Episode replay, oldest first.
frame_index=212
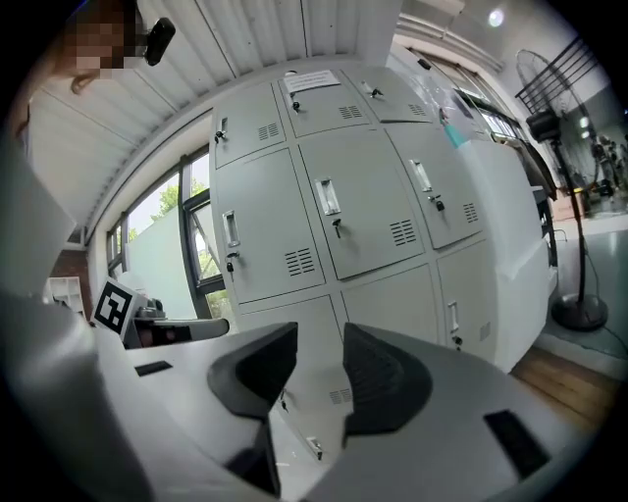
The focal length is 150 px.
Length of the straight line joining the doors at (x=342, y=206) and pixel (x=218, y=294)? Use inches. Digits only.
53.3
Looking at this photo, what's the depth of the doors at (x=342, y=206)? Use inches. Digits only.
14.9
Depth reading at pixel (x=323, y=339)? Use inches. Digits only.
14.4
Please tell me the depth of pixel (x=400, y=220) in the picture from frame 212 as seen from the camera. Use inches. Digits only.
14.5
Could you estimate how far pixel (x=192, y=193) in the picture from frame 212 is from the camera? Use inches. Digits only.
50.1
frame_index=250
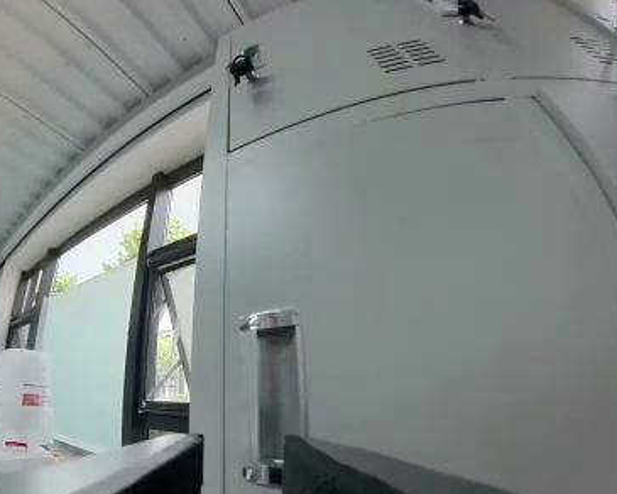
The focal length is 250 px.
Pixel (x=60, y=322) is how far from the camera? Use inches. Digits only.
55.2
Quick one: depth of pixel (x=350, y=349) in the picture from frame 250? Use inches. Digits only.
5.4
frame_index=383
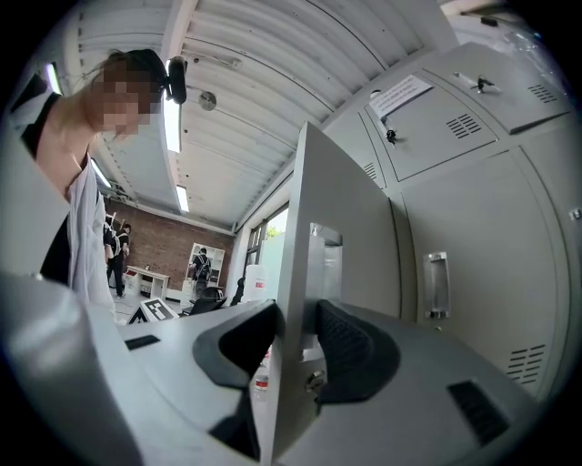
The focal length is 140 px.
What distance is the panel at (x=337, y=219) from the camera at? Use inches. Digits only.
5.2
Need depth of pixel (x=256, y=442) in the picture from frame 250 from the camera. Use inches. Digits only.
4.7
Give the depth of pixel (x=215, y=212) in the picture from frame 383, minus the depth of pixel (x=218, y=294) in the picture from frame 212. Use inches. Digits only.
102.3
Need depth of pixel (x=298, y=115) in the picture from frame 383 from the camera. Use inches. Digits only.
51.2
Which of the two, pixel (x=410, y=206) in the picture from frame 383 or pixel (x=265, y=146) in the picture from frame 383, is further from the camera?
pixel (x=265, y=146) in the picture from frame 383
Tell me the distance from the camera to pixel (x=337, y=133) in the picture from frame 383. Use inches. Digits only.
20.3
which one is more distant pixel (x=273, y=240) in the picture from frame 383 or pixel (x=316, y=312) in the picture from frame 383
pixel (x=273, y=240) in the picture from frame 383
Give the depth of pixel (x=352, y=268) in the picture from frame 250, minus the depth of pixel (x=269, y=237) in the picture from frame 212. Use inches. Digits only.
-8.9
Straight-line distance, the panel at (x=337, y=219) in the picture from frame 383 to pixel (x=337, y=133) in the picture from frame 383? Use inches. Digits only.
23.5
